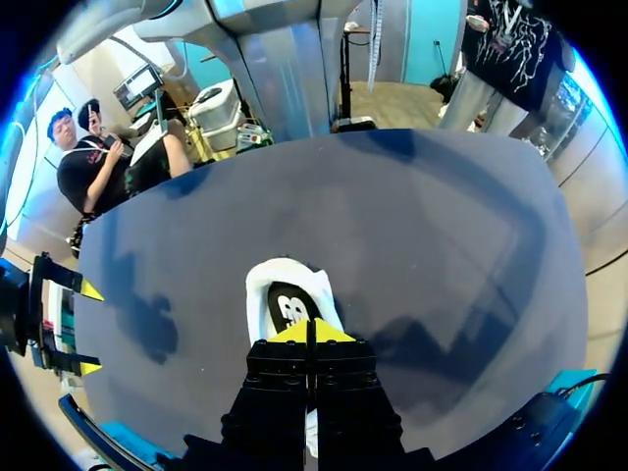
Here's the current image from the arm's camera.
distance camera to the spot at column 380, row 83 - 65.2 inches
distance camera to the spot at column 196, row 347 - 10.2 inches
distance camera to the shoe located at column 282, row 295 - 8.3 inches
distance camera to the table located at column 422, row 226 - 11.2 inches
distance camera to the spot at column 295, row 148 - 14.6 inches
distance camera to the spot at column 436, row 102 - 58.6 inches
